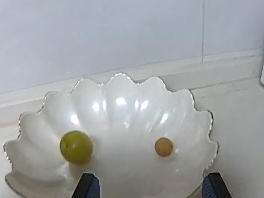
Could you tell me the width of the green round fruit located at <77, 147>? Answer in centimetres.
4.9cm
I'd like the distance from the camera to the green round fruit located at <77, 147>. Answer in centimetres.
37.9cm
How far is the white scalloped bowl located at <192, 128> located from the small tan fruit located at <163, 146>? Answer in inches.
1.9in
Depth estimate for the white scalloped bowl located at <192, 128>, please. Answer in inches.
15.6in
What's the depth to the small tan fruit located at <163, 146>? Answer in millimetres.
398mm
